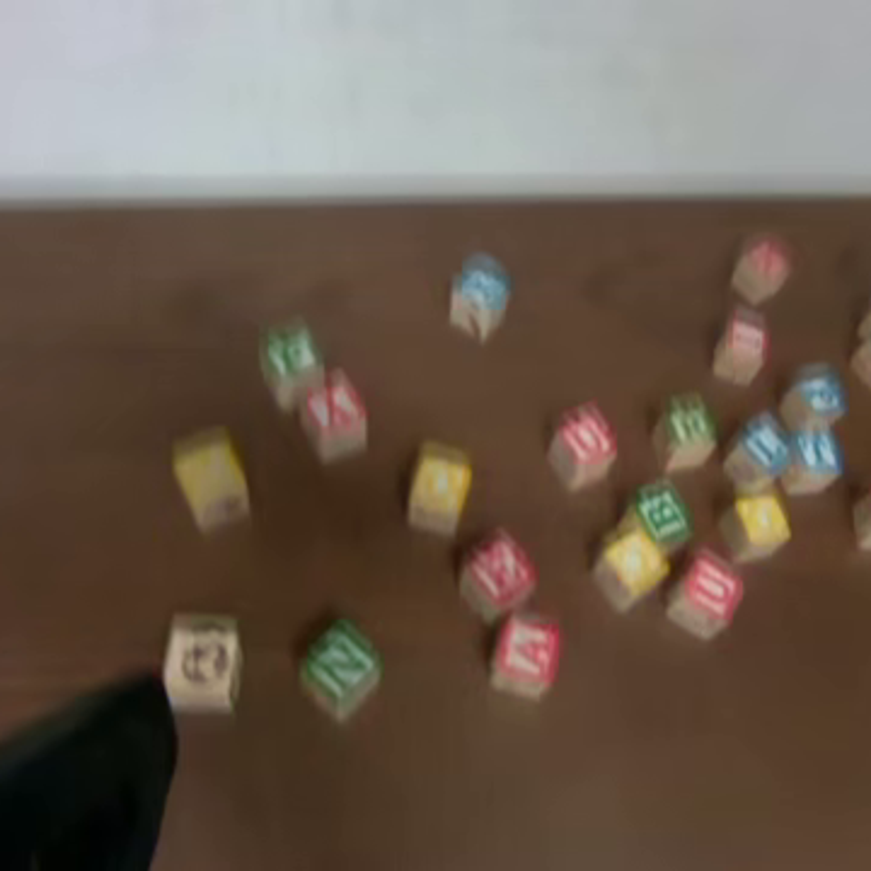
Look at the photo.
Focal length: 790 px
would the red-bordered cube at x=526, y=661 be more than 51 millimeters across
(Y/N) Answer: N
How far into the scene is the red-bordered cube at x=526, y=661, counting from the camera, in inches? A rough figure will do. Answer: Around 16 inches.
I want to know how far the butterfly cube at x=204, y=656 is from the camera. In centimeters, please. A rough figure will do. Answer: Depth: 38 centimeters.
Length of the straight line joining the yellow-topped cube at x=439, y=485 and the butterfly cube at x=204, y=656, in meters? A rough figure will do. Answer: It comes to 0.15 meters.
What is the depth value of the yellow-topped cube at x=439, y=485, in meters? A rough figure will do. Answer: 0.45 meters from the camera.
